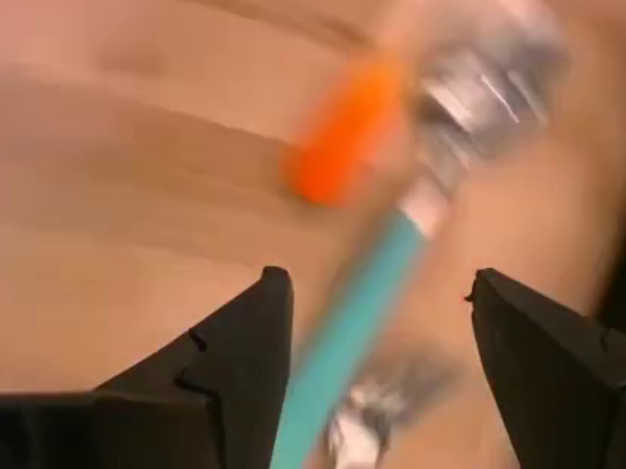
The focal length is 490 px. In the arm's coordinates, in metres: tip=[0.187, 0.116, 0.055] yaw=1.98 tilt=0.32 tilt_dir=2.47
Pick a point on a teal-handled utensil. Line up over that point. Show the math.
Teal-handled utensil: pixel (351, 318)
Where the gripper would land: (311, 214)
Gap right in the image ≈ 0.016 m
Gap up in the image ≈ -0.044 m
Image right, in the arm's axes = (cos(yaw), sin(yaw)) = (cos(1.98), sin(1.98)) = (-0.398, 0.917)
Image up, in the arm's axes = (-sin(yaw), cos(yaw)) = (-0.917, -0.398)
Move = gap right × image right + gap up × image up = 0.016 × (-0.398, 0.917) + (-0.044) × (-0.917, -0.398) = (0.034, 0.032) m
Goal = tip + move = (0.187, 0.116) + (0.034, 0.032) = (0.221, 0.148) m
Length of the move = √(0.034² + 0.032²) = 0.047 m
Already lined up (within 0.02 m)? 0.047 ≥ 0.02, so no
